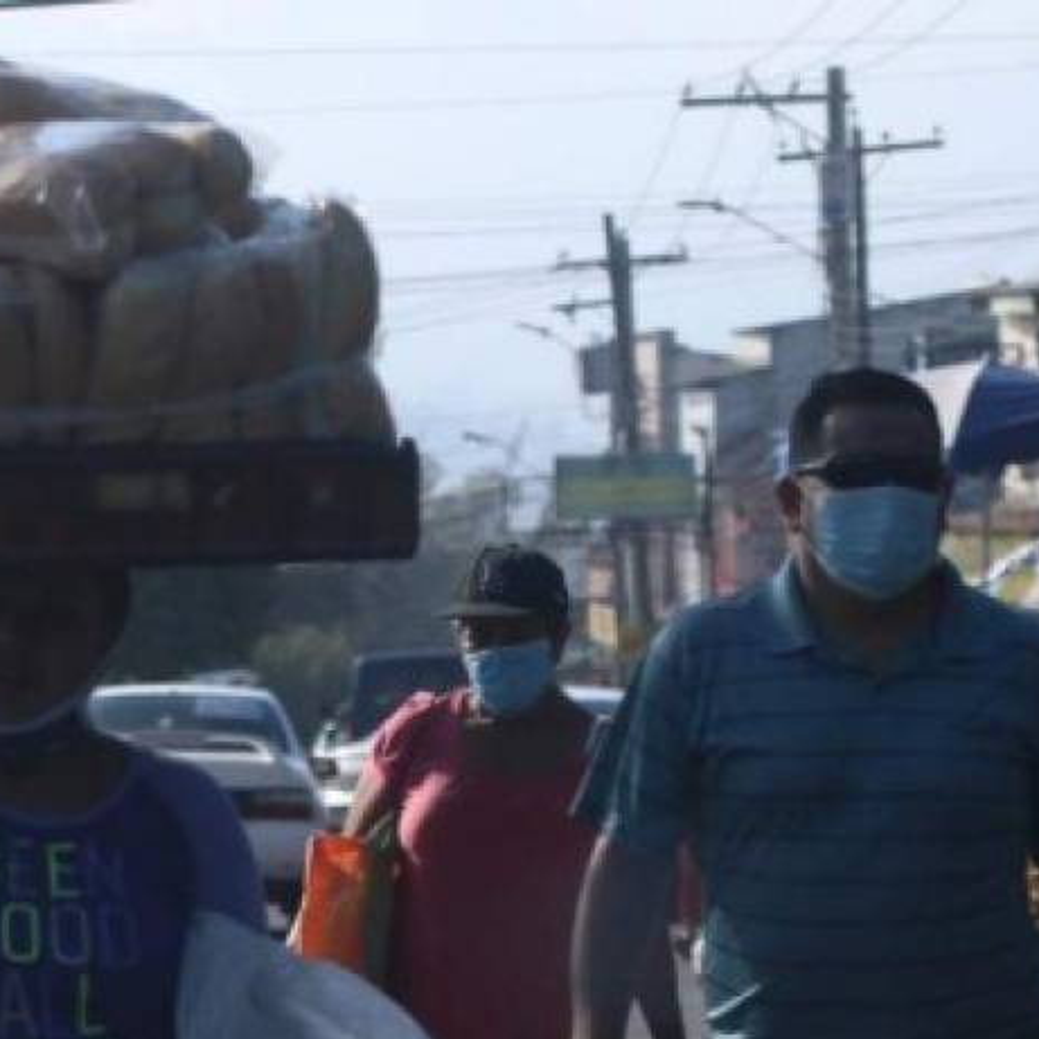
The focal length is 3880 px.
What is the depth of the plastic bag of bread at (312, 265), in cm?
488.7
